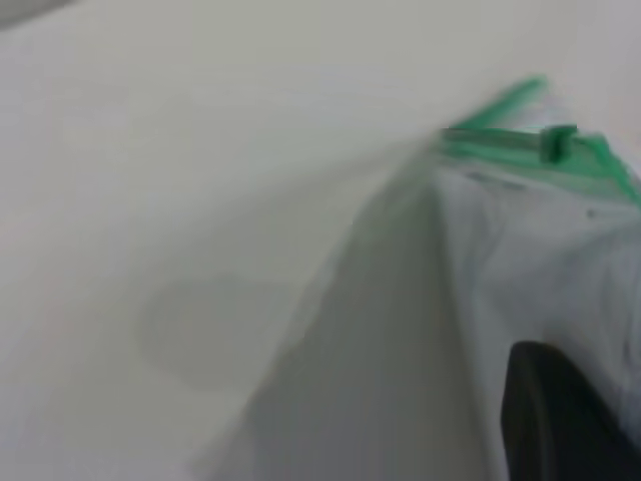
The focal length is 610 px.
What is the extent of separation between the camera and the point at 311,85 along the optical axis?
0.934ft

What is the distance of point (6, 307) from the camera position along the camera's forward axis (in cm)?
17.5

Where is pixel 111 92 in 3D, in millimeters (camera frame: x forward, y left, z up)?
(228, 80, 57)

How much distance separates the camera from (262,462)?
0.18 metres

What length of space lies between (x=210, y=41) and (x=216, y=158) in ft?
0.22

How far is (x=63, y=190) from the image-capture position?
197 millimetres

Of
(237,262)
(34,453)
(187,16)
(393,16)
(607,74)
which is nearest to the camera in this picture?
(34,453)

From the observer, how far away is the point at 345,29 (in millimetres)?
324

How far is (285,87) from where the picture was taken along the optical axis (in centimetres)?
27.5

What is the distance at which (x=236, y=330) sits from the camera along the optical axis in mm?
205

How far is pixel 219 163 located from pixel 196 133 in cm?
1.6

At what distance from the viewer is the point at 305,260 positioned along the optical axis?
23.0cm

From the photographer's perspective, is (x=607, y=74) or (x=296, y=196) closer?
(x=296, y=196)

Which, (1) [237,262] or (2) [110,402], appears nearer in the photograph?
(2) [110,402]

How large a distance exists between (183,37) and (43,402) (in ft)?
0.53

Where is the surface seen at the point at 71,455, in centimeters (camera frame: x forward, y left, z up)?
(16.3, 6.7, -5.5)

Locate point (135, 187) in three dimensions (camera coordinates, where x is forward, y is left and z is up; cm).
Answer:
(21.0, 6.5, 2.0)

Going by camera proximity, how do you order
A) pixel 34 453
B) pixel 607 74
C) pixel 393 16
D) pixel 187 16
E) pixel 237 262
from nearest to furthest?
pixel 34 453 → pixel 237 262 → pixel 187 16 → pixel 393 16 → pixel 607 74

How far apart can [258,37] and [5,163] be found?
0.14 meters

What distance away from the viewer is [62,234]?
0.631ft

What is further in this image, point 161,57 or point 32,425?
point 161,57

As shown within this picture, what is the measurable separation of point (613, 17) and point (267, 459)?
0.51 meters

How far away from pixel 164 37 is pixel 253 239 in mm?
100
